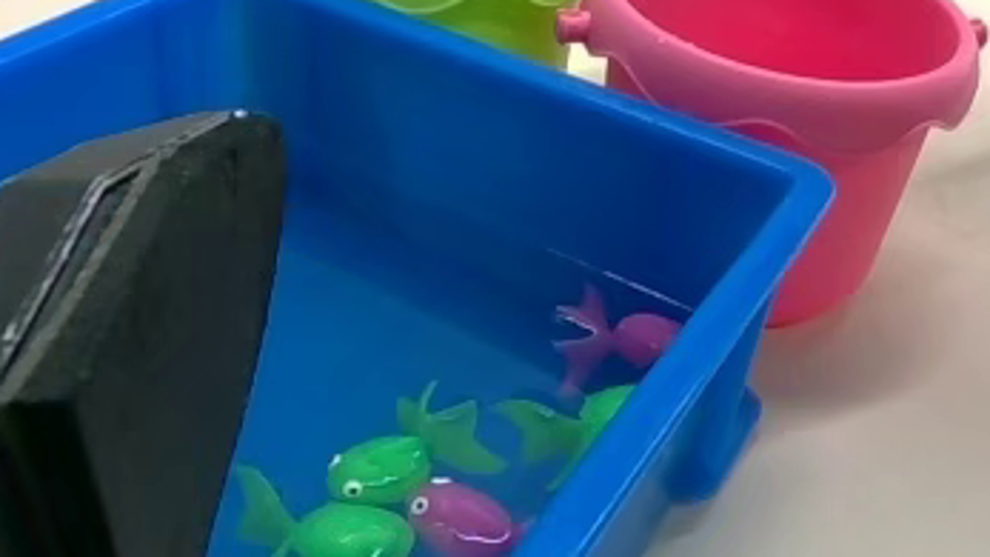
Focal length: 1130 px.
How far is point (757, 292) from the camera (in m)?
0.245
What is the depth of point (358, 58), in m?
0.336
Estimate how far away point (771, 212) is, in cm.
28.5
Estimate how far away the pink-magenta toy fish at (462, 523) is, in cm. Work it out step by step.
Physical size ≈ 1.8 cm
Edges: (437, 553), (487, 495)
Apparent size = √((487 - 437)² + (553 - 495)²) = 77 px
Depth = focal length × physical size / apparent size = 1130 × 1.8 / 77 = 26.4 cm
